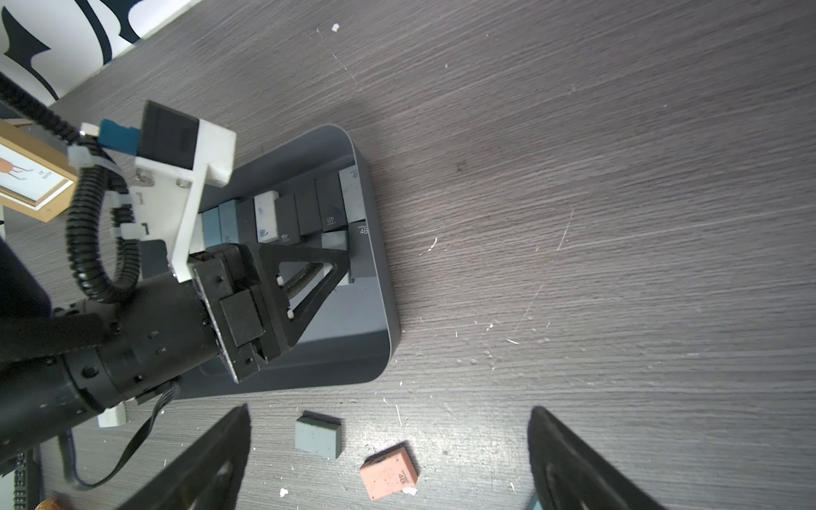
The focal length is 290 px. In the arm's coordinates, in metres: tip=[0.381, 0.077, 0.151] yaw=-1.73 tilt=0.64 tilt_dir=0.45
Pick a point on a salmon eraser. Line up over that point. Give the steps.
Salmon eraser: at (388, 472)
Going straight down, the gripper lands at: (467, 336)
Error right in the picture ≈ -0.064 m
Error up in the picture ≈ -0.107 m
Picture right, in the arm's axes = (cos(yaw), sin(yaw)) = (cos(-1.73), sin(-1.73)) = (-0.159, -0.987)
Picture up, in the arm's axes = (-sin(yaw), cos(yaw)) = (0.987, -0.159)
Move = error right * picture right + error up * picture up = -0.064 * (-0.159, -0.987) + (-0.107) * (0.987, -0.159) = (-0.095, 0.080) m
Target = tip + move = (0.381, 0.077) + (-0.095, 0.080) = (0.286, 0.157) m
Length of the move = sqrt((-0.095)^2 + 0.080^2) = 0.124 m
Lined up before the move (within 0.02 m)? 0.124 >= 0.02, so no
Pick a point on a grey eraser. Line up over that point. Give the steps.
Grey eraser: at (319, 434)
Going straight down, the gripper lands at: (467, 336)
Error right in the picture ≈ -0.133 m
Error up in the picture ≈ -0.094 m
Picture right, in the arm's axes = (cos(yaw), sin(yaw)) = (cos(-1.73), sin(-1.73)) = (-0.159, -0.987)
Picture up, in the arm's axes = (-sin(yaw), cos(yaw)) = (0.987, -0.159)
Move = error right * picture right + error up * picture up = -0.133 * (-0.159, -0.987) + (-0.094) * (0.987, -0.159) = (-0.072, 0.146) m
Target = tip + move = (0.381, 0.077) + (-0.072, 0.146) = (0.309, 0.223) m
Length of the move = sqrt((-0.072)^2 + 0.146^2) = 0.163 m
Lined up before the move (within 0.02 m)? 0.163 >= 0.02, so no
